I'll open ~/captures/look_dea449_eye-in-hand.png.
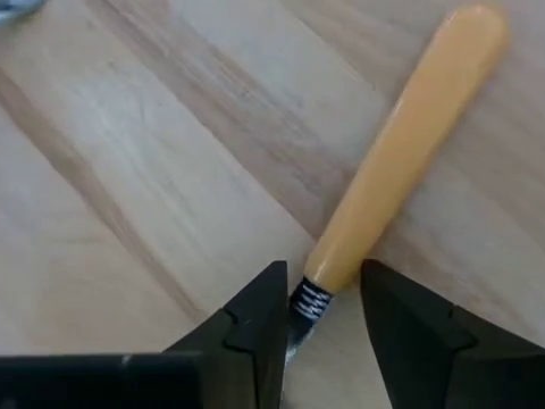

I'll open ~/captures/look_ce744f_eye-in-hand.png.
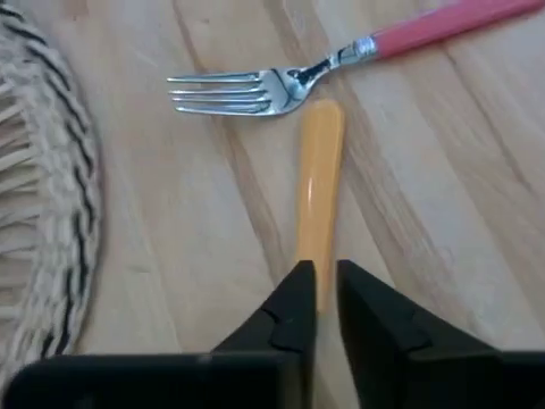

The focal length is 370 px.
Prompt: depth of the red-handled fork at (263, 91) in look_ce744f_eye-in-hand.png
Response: About 18.2 cm

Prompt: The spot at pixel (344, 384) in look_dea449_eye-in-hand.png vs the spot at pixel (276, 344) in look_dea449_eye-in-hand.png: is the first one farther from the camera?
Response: Yes

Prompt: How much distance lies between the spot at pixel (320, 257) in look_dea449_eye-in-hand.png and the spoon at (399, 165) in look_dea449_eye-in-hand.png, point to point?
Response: About 3.5 cm

